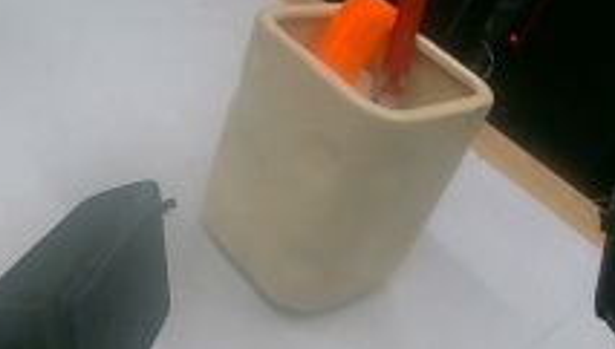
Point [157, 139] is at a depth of 0.34 meters.
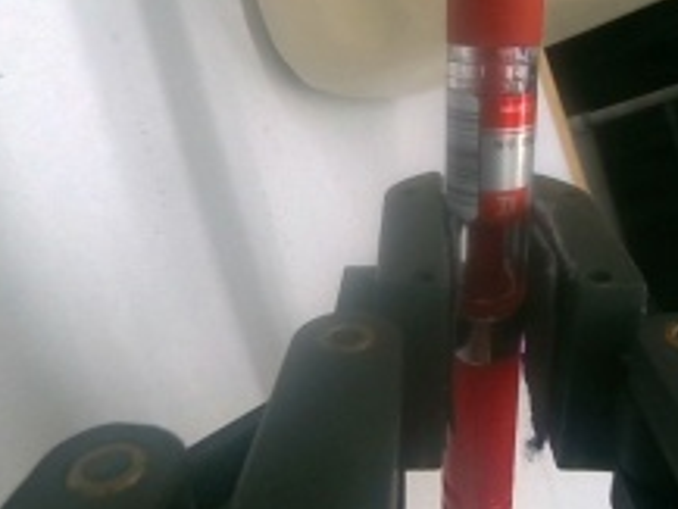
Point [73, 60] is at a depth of 0.14 meters.
